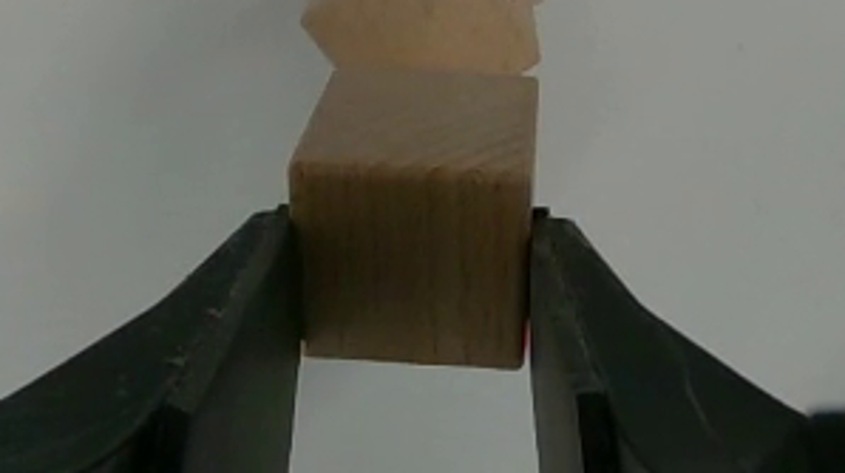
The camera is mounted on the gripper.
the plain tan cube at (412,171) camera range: 14.1cm
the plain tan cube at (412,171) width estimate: 3.0cm
